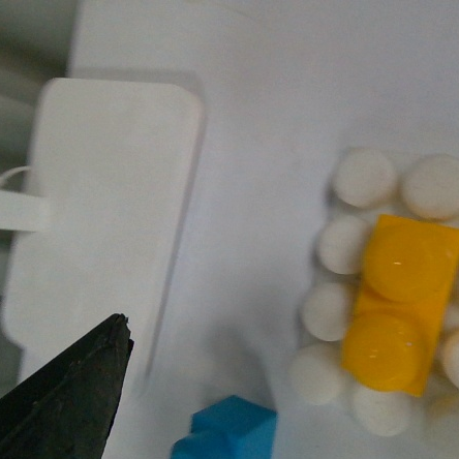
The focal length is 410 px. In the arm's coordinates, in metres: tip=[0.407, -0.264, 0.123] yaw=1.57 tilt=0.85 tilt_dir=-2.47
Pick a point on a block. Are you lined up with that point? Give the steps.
Block: pixel (399, 306)
Going straight down, the gripper lands at: (376, 320)
Gap right in the picture ≈ 0.006 m
Gap up in the picture ≈ 0.005 m
Picture right, in the arm's axes = (cos(yaw), sin(yaw)) = (cos(1.57), sin(1.57)) = (0.001, 1.000)
Picture up, in the arm's axes = (-sin(yaw), cos(yaw)) = (-1.000, 0.001)
Move = gap right × picture right + gap up × picture up = 0.006 × (0.001, 1.000) + 0.005 × (-1.000, 0.001) = (-0.005, 0.006) m
Goal = tip + move = (0.407, -0.264) + (-0.005, 0.006) = (0.402, -0.258) m
Distance to move = √((-0.005)² + 0.006²) = 0.008 m
Lined up (within 0.02 m)? 0.008 < 0.02, so yes
